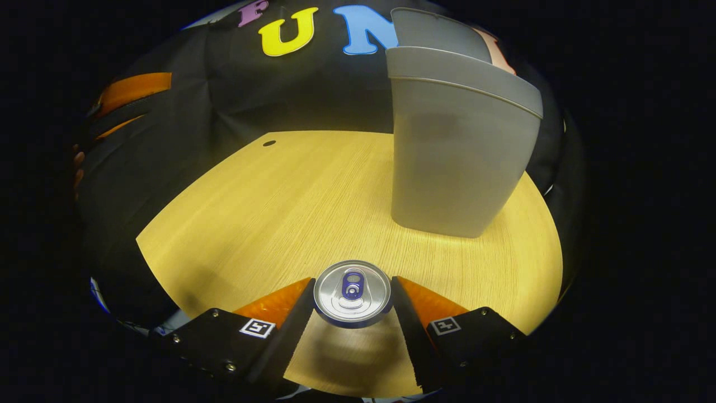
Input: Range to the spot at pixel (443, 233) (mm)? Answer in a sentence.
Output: The distance between the lens and the spot at pixel (443, 233) is 260 mm.
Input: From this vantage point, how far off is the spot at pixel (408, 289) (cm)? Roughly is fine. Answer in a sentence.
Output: The estimated depth of the spot at pixel (408, 289) from the camera is 12 cm.
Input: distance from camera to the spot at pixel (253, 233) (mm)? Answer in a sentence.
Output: Along the camera's viewing axis, the spot at pixel (253, 233) is 279 mm out.
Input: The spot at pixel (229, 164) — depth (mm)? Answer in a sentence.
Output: The spot at pixel (229, 164) lies at roughly 488 mm from the camera.
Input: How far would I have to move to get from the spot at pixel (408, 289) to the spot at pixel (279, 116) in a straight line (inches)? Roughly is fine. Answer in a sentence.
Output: The spot at pixel (408, 289) and the spot at pixel (279, 116) are 30 in apart.
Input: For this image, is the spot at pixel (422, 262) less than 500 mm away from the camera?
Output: Yes
